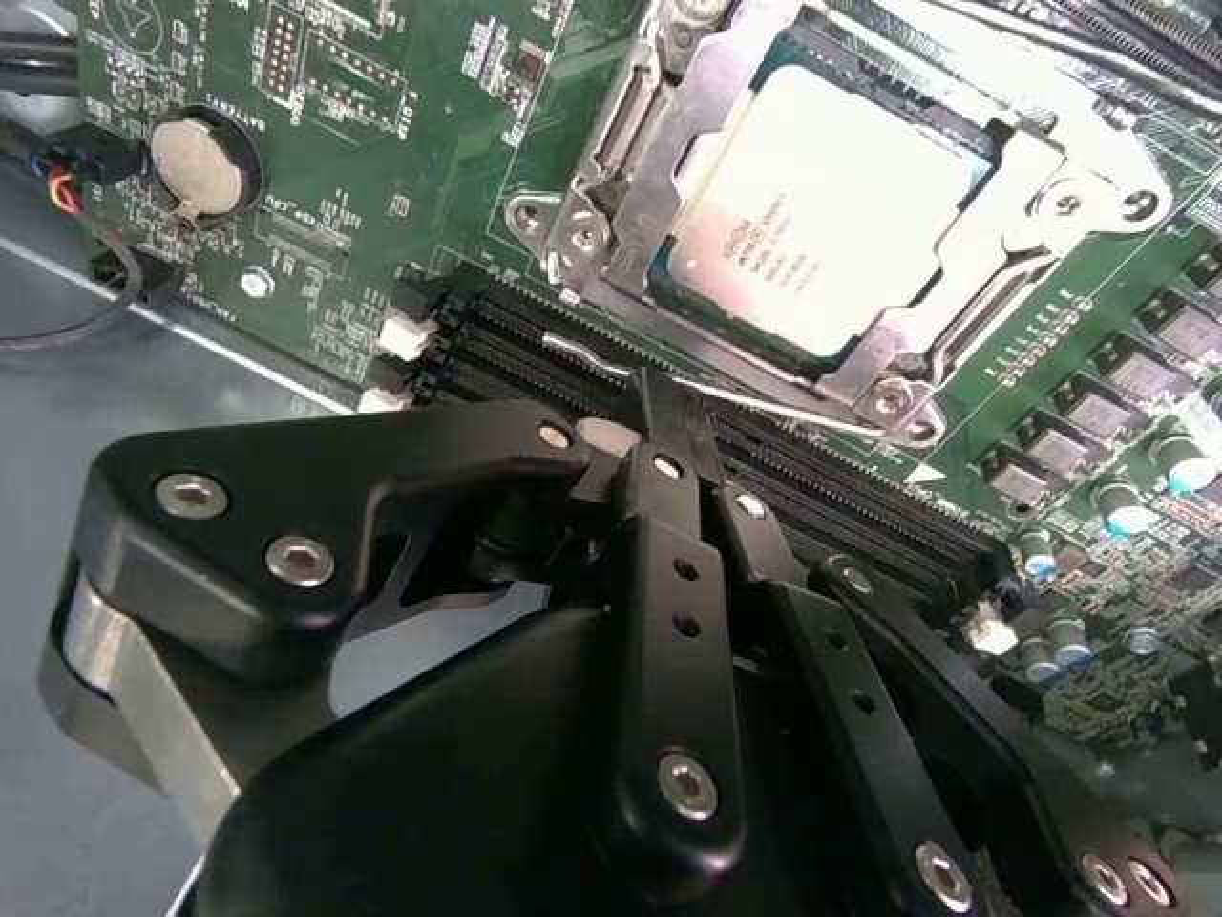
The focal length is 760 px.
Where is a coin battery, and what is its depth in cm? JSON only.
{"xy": [201, 170], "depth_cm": 15.7}
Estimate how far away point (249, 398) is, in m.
0.179
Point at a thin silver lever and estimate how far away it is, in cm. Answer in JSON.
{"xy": [575, 352], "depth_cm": 16.8}
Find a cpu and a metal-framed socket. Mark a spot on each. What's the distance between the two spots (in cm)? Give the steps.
Cpu: at (841, 191), depth ≈ 13.1 cm
Metal-framed socket: at (631, 134), depth ≈ 13.5 cm
Gap across the image ≈ 3.8 cm
Depth gap = 13.5 − 13.1 = 0.4 cm
Distance = √(gap across the image² + depth gap²) = √(3.8² + 0.4²) = 3.8 cm
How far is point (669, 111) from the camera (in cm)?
13.0
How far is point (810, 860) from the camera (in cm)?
7.1
